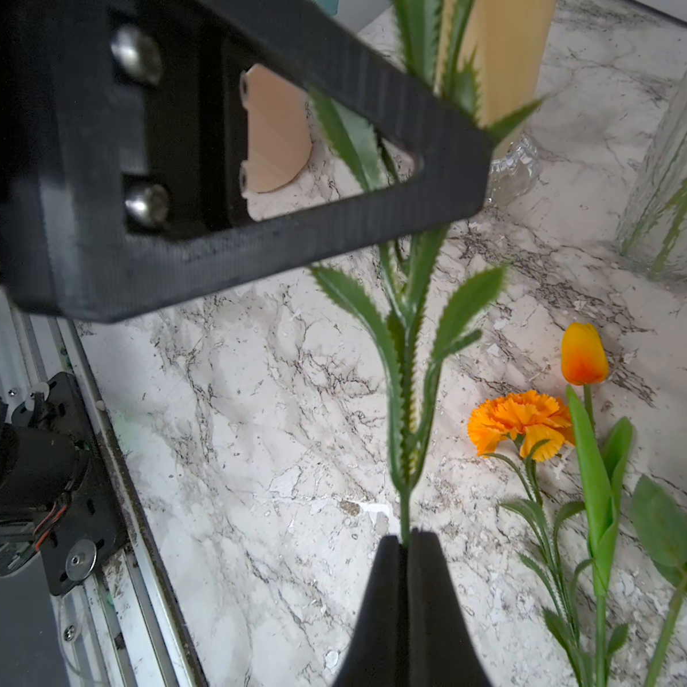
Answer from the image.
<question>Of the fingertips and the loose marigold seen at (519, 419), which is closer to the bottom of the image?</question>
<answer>the fingertips</answer>
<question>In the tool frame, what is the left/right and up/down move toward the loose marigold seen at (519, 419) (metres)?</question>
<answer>right 0.081 metres; down 0.074 metres</answer>
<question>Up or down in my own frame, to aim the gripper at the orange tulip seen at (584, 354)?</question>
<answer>down</answer>
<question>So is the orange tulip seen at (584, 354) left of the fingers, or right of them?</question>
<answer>right</answer>
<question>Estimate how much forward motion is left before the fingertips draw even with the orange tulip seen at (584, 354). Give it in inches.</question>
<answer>7.0 inches</answer>
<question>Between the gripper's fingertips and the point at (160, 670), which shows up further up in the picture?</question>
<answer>the gripper's fingertips</answer>
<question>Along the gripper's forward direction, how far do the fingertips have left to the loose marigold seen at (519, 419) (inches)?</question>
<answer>5.9 inches</answer>
